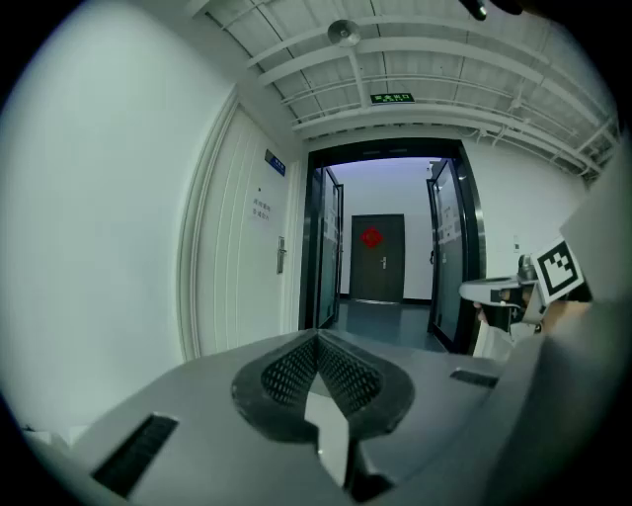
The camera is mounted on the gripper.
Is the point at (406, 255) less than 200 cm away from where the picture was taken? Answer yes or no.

No.

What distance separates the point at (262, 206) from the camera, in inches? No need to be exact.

Its depth is about 43 in.

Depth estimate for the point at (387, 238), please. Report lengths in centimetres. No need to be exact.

Its depth is about 374 cm.

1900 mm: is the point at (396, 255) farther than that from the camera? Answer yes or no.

Yes.

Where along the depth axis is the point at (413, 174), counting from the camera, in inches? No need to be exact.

About 142 in from the camera.

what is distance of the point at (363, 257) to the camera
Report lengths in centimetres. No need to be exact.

Approximately 391 cm.

